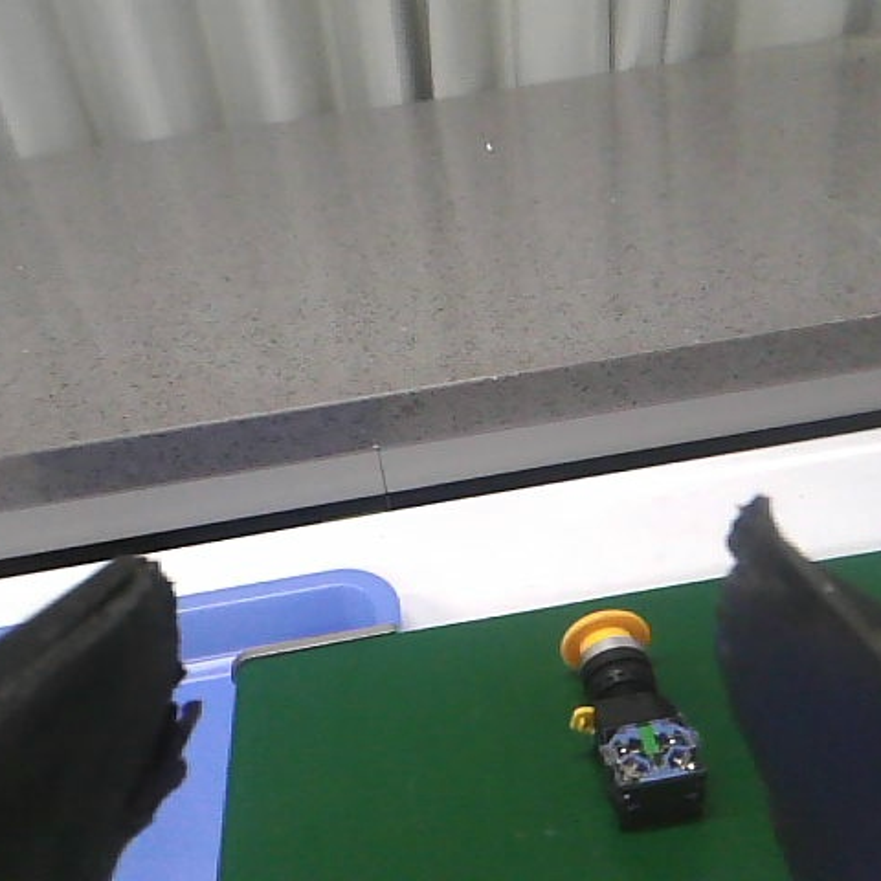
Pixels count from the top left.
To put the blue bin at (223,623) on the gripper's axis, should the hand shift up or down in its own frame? Down.
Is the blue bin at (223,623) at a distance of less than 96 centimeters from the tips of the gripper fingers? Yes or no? Yes.
